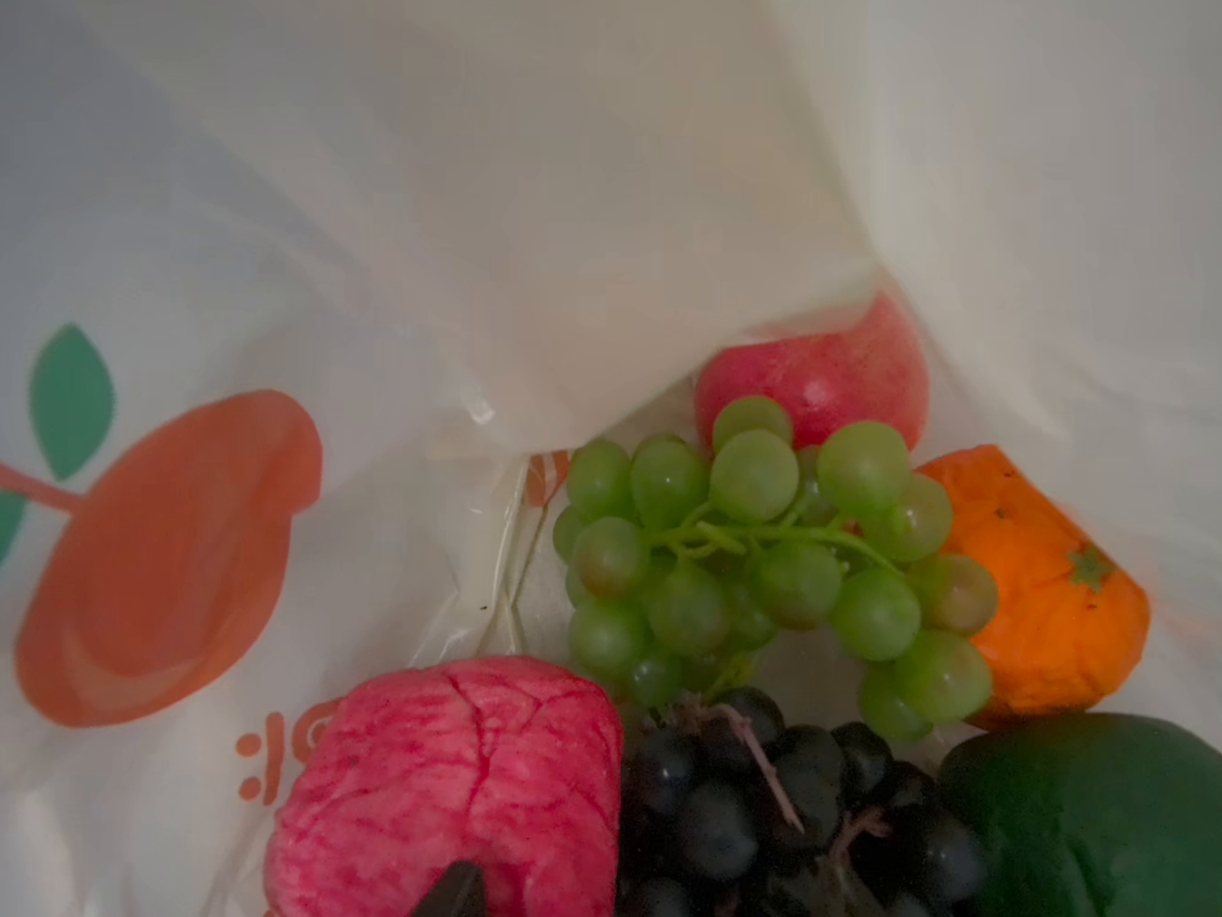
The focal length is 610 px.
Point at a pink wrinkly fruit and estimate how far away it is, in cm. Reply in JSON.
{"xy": [452, 802], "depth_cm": 10.0}
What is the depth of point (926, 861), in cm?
13.6
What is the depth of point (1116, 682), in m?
0.15
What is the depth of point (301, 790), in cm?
11.1
